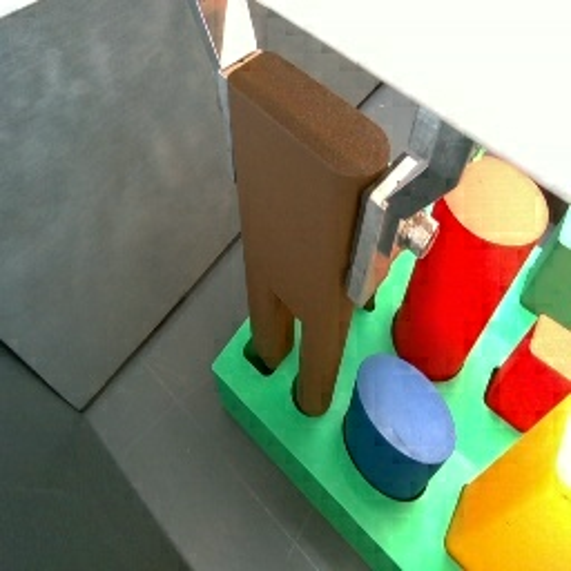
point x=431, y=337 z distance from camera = 0.211 m.
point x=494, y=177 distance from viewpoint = 0.177 m.
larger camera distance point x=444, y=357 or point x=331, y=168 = Point x=444, y=357.
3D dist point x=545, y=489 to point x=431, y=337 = 0.099 m.
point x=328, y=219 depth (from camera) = 0.123 m.
